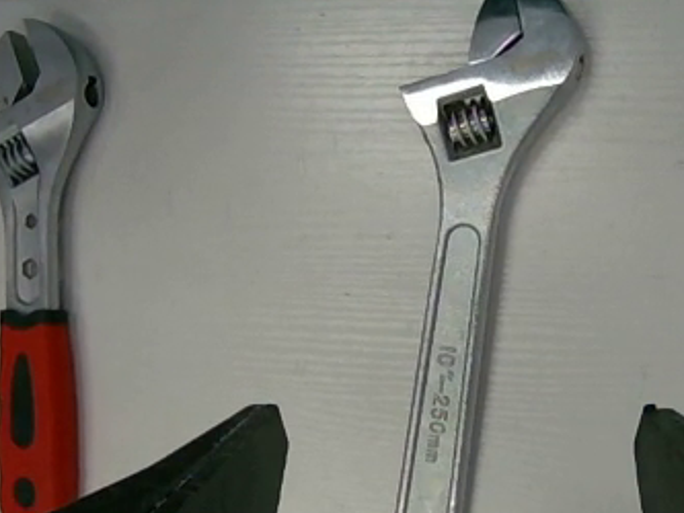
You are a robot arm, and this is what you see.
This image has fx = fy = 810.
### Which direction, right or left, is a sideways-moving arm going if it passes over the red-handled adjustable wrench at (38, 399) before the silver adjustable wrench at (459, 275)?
Right

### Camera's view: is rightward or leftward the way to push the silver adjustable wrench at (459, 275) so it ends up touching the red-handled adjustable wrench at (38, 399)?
Leftward

